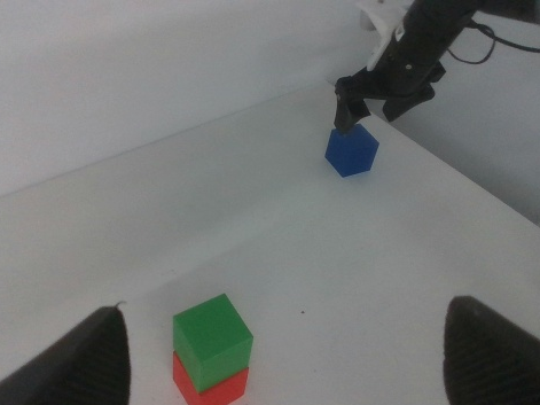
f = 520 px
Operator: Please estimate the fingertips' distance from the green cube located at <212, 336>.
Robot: approx. 12.5 inches
